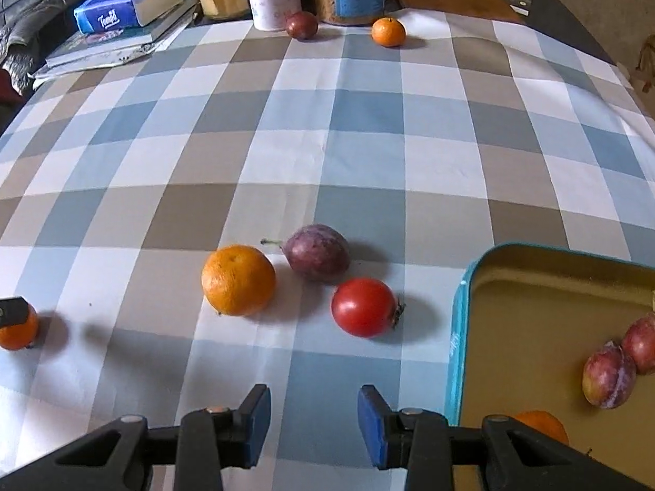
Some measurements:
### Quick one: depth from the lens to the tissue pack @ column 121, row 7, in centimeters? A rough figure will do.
~41 cm

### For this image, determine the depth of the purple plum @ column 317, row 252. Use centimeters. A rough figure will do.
~23 cm

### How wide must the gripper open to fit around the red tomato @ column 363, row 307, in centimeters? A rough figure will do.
~4 cm

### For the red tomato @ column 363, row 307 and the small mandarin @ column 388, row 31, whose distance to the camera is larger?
The small mandarin

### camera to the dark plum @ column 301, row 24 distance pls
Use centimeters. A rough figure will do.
~37 cm

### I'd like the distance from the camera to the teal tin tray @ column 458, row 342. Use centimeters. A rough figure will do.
~20 cm

